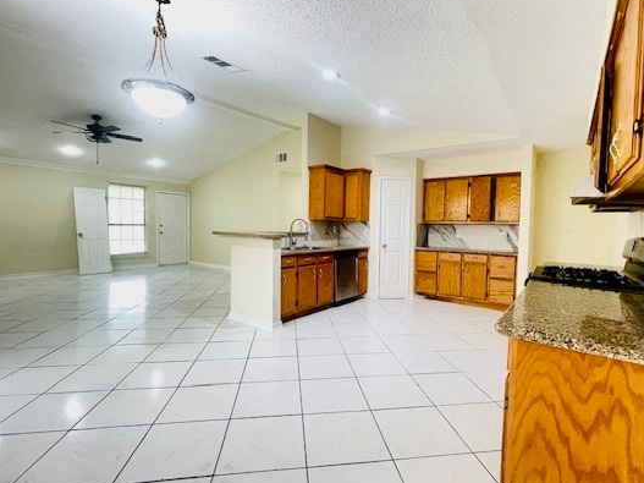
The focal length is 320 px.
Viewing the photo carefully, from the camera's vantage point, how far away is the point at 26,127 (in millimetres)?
5293

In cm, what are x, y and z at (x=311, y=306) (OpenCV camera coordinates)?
(-14, 84, 417)

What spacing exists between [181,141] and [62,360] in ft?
15.5

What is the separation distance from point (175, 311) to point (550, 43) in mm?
4706

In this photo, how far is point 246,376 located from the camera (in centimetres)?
252

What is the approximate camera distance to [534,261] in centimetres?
463

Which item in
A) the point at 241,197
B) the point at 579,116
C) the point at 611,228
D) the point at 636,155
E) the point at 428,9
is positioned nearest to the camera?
the point at 636,155

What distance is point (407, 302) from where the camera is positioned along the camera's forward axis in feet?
16.1

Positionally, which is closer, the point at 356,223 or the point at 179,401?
the point at 179,401

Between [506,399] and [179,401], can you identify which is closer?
[506,399]

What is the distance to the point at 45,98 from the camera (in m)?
4.53

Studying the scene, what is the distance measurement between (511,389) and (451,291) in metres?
4.00

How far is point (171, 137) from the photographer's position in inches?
242

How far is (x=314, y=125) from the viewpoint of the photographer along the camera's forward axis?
15.6 ft

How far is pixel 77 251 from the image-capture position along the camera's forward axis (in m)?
7.22

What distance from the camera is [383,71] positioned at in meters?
2.71

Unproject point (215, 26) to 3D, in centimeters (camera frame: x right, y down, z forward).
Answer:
(-81, -166, 243)

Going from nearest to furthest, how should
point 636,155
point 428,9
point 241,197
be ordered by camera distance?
point 636,155, point 428,9, point 241,197

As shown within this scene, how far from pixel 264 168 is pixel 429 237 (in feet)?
12.8

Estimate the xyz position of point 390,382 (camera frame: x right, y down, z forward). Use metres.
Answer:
(0.53, 1.07, 2.41)

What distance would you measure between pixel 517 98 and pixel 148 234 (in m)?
8.46

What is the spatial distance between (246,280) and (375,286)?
7.22 feet
